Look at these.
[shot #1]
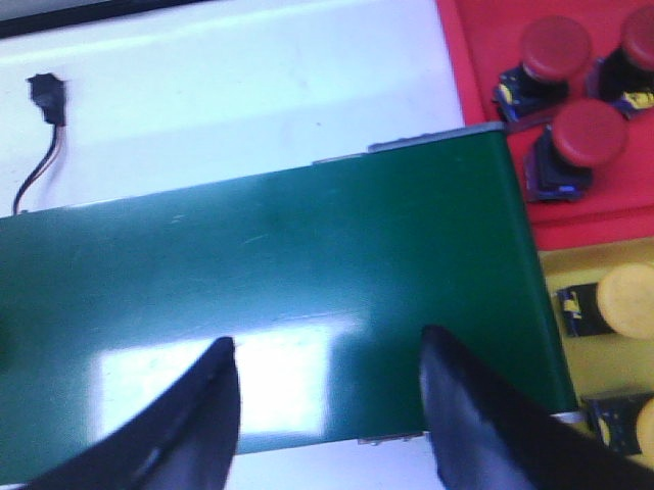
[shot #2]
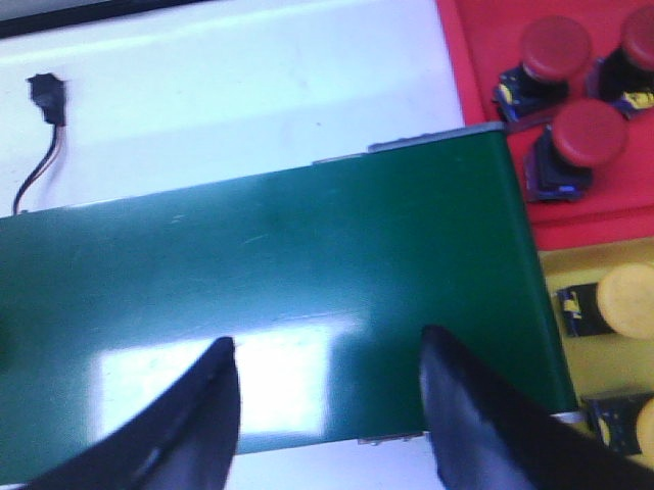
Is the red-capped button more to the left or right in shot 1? right
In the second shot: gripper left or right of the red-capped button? left
